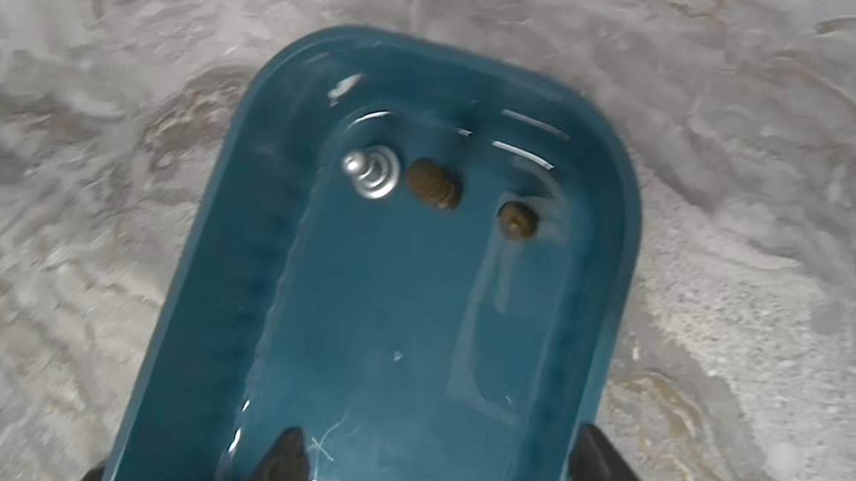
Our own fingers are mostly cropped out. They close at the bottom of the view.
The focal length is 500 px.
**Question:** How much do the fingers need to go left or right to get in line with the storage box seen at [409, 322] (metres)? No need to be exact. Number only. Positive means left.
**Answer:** +0.02

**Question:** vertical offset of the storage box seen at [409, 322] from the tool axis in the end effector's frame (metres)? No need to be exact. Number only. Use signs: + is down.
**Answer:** +0.08

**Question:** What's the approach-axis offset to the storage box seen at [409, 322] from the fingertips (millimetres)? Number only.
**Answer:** 123

